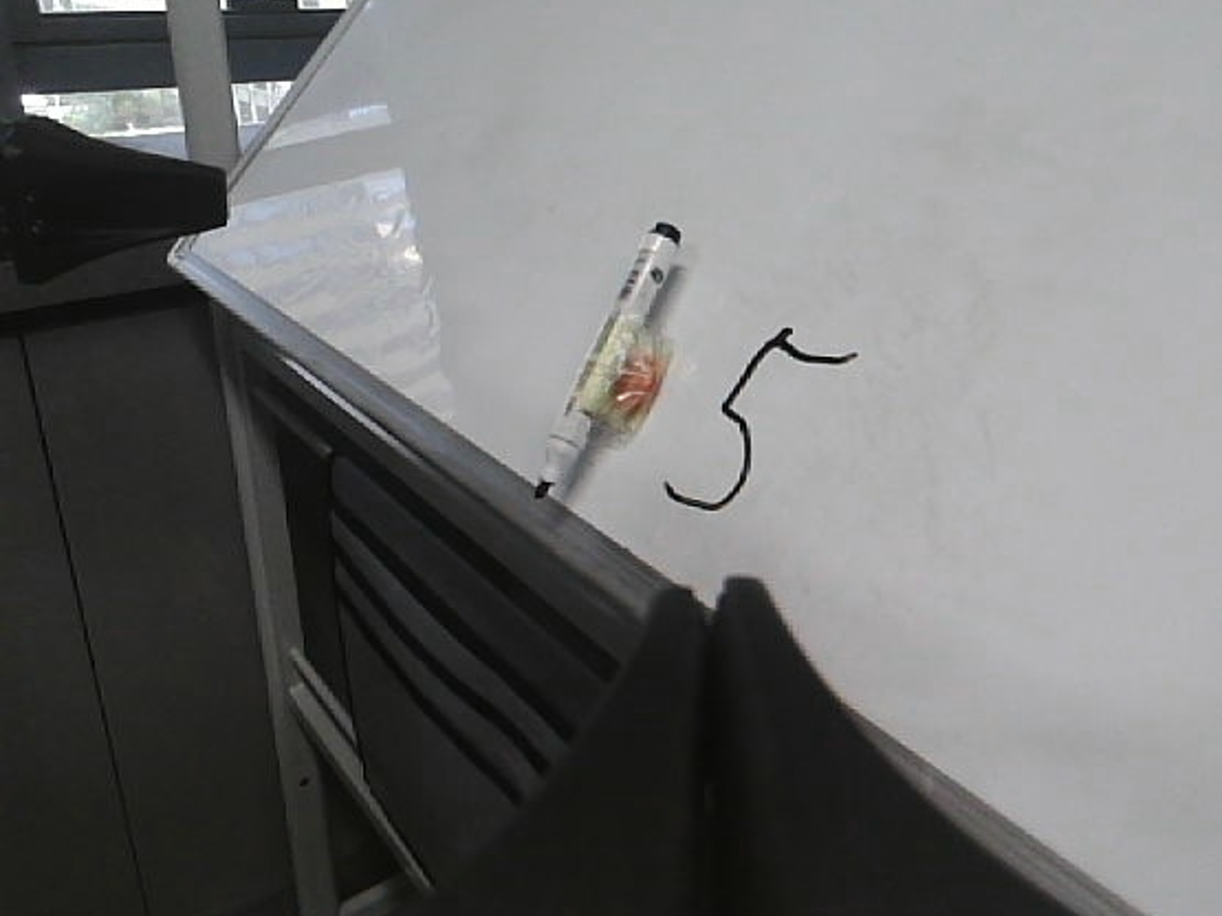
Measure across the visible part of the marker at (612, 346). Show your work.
True span: about 13.3 cm
Edge pixels: (540, 496), (670, 226)
Span in pixels = sqrt((670 - 540)^2 + (496 - 226)^2) = 300 px
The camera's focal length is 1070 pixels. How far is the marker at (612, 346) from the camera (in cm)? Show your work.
Distance from the camera = focal length * true span / span in pixels = 1070 * 13.3 / 300 = 47.4 cm
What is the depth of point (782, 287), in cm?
44.6
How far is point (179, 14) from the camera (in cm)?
82.9
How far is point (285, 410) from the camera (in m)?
0.875
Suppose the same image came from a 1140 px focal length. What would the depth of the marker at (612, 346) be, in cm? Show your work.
Distance from the camera = focal length * true span / span in pixels = 1140 * 13.3 / 300 = 50.5 cm
